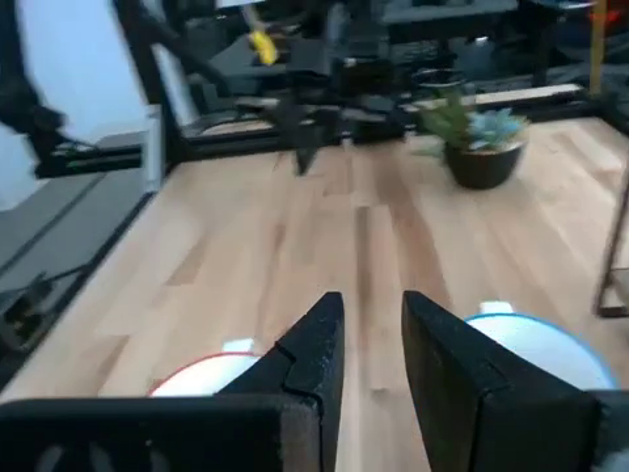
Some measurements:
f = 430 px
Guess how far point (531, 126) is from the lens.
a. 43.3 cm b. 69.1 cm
b. 69.1 cm
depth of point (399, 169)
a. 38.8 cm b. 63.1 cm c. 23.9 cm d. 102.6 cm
b. 63.1 cm
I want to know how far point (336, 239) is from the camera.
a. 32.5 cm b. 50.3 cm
b. 50.3 cm
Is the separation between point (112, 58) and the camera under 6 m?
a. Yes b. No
a. Yes
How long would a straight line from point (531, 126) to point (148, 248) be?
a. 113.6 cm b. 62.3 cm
b. 62.3 cm
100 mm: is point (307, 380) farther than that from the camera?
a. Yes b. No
b. No
